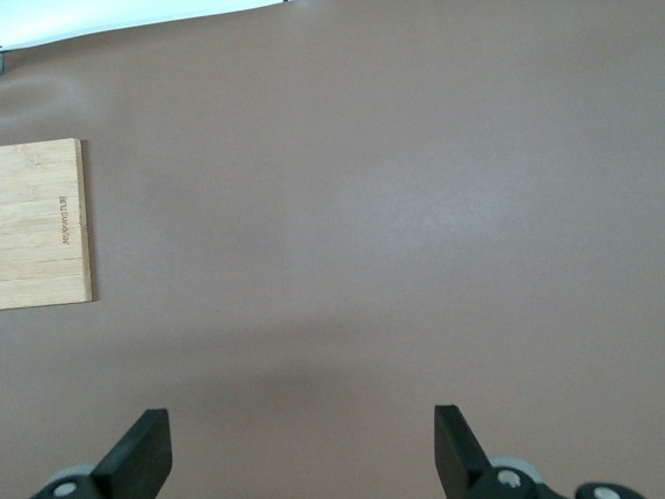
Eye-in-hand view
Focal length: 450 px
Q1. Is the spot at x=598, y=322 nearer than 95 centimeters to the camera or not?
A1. yes

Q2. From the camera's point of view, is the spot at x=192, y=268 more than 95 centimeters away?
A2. no

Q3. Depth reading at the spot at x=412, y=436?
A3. approx. 61.4 centimeters

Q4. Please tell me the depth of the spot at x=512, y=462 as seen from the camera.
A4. approx. 58.8 centimeters

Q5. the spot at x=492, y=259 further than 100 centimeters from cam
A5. no

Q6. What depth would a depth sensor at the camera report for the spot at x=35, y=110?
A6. approx. 67.3 centimeters

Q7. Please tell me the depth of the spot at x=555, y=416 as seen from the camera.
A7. approx. 60.0 centimeters

